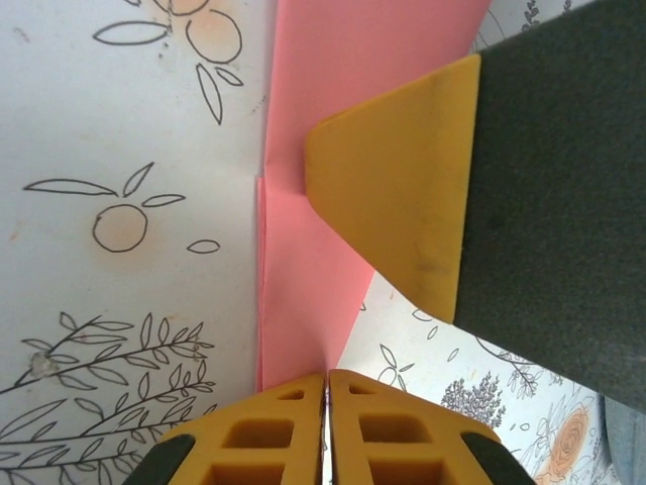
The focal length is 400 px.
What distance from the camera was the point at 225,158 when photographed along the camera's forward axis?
74 mm

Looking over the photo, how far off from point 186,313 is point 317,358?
0.034m

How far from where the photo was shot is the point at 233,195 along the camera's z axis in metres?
0.076

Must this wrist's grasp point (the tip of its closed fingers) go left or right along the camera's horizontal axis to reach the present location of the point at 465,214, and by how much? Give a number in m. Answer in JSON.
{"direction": "right", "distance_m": 0.017}

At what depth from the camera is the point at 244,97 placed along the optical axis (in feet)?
0.242

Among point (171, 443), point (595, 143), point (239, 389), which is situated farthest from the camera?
point (239, 389)

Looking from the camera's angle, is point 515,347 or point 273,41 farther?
point 273,41

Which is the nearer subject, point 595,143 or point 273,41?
point 595,143

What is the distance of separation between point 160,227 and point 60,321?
2.2 centimetres

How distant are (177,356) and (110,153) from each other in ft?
0.126

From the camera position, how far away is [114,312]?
0.068 metres

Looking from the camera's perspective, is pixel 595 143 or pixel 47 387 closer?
pixel 595 143

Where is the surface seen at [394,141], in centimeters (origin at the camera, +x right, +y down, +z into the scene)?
(1.1, -1.4, 5.6)

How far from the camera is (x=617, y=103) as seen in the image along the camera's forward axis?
4.0 centimetres

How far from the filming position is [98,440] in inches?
2.74

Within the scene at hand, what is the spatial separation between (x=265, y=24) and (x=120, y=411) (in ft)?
0.248

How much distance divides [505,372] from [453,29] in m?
0.121

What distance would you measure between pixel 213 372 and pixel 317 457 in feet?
0.101

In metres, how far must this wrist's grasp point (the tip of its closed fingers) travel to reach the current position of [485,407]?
0.084

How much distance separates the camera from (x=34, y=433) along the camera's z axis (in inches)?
2.51

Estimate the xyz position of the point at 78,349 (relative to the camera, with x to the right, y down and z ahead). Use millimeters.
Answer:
(-40, 18, 65)

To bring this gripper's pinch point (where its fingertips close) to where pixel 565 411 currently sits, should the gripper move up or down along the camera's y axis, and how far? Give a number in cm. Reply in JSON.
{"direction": "down", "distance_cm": 4.8}

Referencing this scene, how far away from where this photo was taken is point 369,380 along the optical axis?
3.31 inches

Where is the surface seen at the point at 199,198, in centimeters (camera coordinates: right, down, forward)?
(-2.2, -0.8, 7.2)

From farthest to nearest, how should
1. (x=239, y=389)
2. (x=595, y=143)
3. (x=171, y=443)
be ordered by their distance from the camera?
(x=239, y=389) > (x=171, y=443) > (x=595, y=143)

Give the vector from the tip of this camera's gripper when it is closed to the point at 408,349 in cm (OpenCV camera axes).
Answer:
(2.4, -0.4, 2.1)

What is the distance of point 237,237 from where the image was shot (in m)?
0.078
